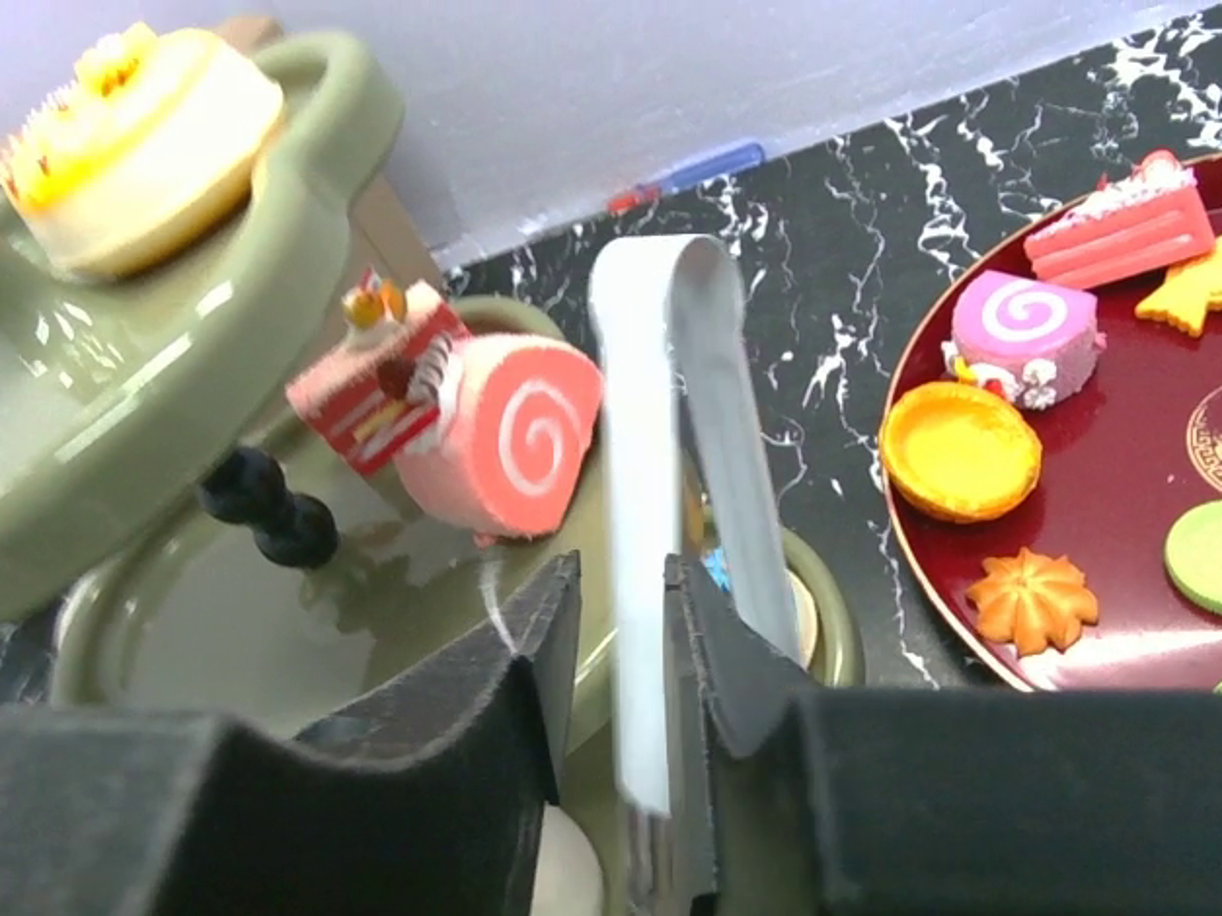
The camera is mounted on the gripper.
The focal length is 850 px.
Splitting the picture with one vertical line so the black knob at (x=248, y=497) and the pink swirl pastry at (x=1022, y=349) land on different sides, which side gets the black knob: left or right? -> left
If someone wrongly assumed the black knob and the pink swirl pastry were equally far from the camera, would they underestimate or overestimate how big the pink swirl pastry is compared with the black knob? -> underestimate
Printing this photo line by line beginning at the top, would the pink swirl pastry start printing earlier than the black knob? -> yes
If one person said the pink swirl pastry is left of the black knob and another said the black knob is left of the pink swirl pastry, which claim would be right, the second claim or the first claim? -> the second claim
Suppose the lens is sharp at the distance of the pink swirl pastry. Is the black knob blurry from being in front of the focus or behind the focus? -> in front of the focus
